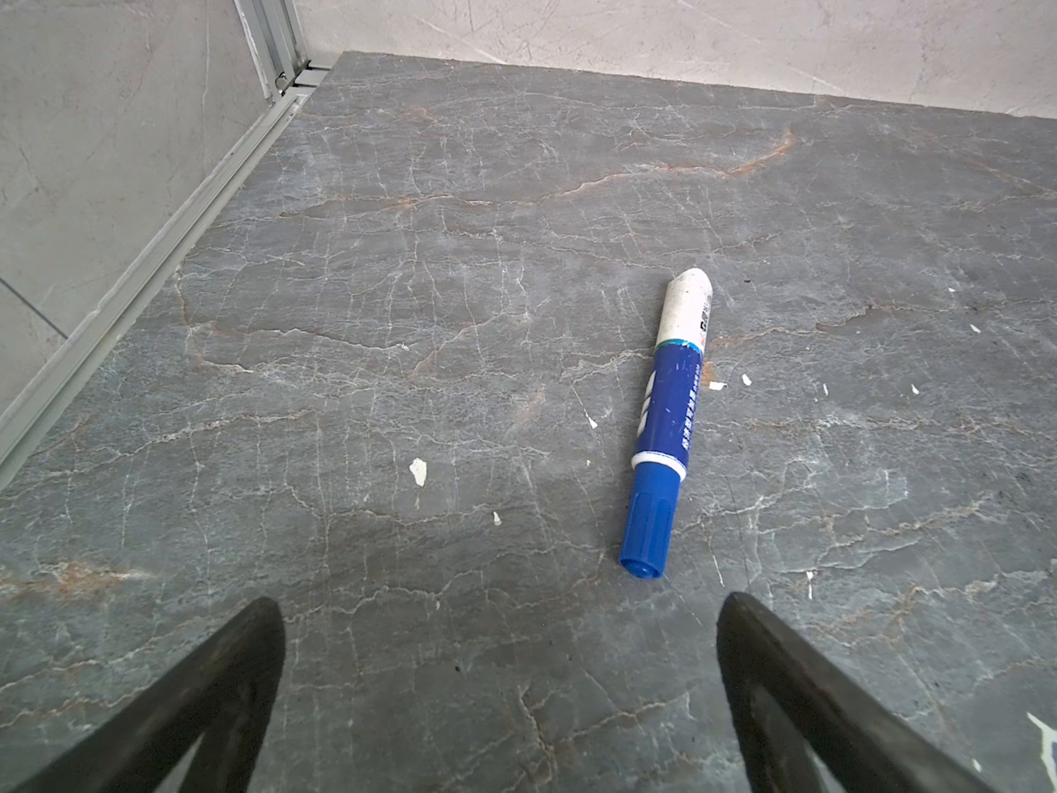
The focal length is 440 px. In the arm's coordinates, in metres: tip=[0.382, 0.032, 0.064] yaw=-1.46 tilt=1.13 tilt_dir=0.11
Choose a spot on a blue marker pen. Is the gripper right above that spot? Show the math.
Blue marker pen: pixel (664, 440)
Spot straight below the gripper: (498, 667)
Error right in the picture: about 0.060 m
Error up in the picture: about 0.062 m
Picture right, in the arm's axes = (cos(yaw), sin(yaw)) = (cos(-1.46), sin(-1.46)) = (0.111, -0.994)
Picture up, in the arm's axes = (-sin(yaw), cos(yaw)) = (0.994, 0.111)
Move = error right * picture right + error up * picture up = 0.060 * (0.111, -0.994) + 0.062 * (0.994, 0.111) = (0.068, -0.053) m
Goal = tip + move = (0.382, 0.032) + (0.068, -0.053) = (0.450, -0.021) m
Distance to move = sqrt(0.068^2 + (-0.053)^2) = 0.086 m
Lined up (within 0.02 m)? 0.086 >= 0.02, so no
